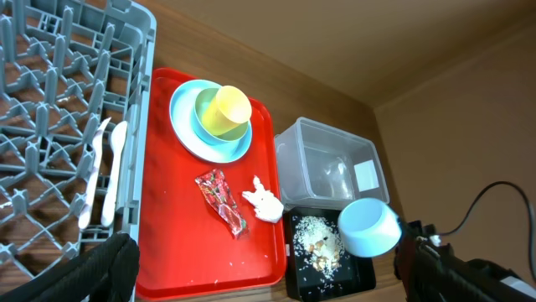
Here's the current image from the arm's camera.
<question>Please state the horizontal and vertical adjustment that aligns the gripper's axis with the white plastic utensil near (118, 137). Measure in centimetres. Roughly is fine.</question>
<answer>22 centimetres left; 8 centimetres down</answer>
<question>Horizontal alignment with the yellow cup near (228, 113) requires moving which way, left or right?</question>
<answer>Left</answer>
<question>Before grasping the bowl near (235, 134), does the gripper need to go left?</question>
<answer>Yes</answer>
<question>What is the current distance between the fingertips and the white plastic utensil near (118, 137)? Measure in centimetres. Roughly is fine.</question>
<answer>38 centimetres</answer>
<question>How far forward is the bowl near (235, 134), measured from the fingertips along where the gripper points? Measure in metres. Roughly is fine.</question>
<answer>0.42 metres</answer>
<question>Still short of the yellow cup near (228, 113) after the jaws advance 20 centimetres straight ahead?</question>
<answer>Yes</answer>
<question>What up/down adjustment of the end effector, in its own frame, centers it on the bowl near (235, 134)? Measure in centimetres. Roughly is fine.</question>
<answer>13 centimetres down</answer>
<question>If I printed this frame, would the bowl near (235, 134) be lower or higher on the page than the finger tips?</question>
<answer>Higher</answer>
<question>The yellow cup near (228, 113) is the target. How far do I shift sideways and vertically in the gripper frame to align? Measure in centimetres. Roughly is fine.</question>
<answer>7 centimetres left; 8 centimetres down</answer>
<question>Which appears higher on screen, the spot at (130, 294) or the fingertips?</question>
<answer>The fingertips</answer>
